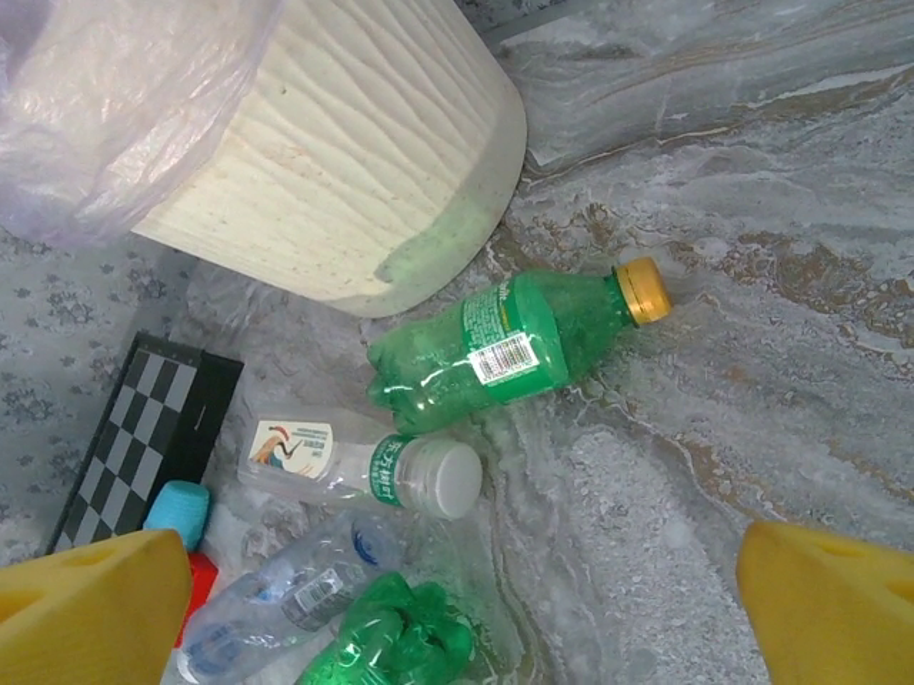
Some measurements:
Sweeping the green bottle at <521, 338> farther from the small white-labelled bottle at <316, 455>: fingers go on which side of the green bottle at <521, 338>, right or left, in the camera view?
Left.
To stop the small white-labelled bottle at <316, 455> from being pushed sideways into the yellow-orange cap at <643, 286>, which side of the small white-labelled bottle at <316, 455> should a stopper go on, left or right, as the camera sees it?
Right.
Suppose two grippers wait at opposite side edges of the image. Which one, right or left, has the shorter reach to the yellow-orange cap at <643, 286>?
Right.
